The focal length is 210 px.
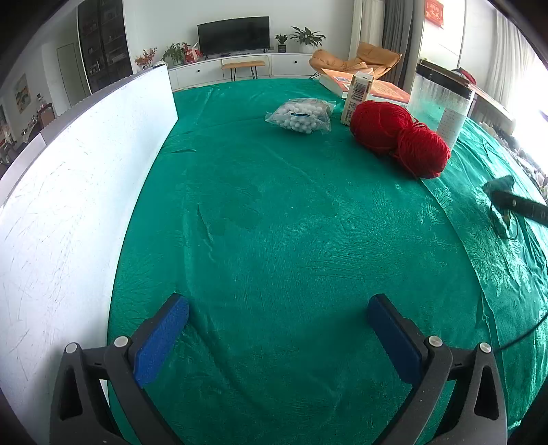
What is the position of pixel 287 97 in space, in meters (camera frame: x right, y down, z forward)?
(0.018, -0.239, 0.307)

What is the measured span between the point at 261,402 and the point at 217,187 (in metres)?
0.154

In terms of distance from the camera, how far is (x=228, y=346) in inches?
3.78

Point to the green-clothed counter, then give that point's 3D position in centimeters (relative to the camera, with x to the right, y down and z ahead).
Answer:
(274, 240), at (-0.2, 0.3, 13.5)

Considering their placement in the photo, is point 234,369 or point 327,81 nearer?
point 234,369

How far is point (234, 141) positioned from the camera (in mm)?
211

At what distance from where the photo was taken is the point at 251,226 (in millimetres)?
142

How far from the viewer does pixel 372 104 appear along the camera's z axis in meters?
0.167

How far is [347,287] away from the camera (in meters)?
0.116

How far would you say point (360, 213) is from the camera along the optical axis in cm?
14.9

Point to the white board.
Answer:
[69, 212]

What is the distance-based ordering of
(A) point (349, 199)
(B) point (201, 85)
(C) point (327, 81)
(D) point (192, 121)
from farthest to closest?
(B) point (201, 85), (C) point (327, 81), (D) point (192, 121), (A) point (349, 199)

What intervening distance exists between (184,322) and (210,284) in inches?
1.09

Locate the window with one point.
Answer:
(534, 103)

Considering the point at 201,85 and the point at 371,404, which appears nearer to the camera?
the point at 371,404

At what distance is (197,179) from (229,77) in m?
2.610

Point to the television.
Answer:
(234, 35)

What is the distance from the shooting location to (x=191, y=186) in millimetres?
167

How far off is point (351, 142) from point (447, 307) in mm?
194

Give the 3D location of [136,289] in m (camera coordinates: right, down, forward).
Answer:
(-0.092, 0.035, 0.112)

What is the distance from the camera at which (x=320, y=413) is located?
0.075 metres

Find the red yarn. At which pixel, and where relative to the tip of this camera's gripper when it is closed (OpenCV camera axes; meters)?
(399, 139), offset (0.115, -0.126, 0.028)
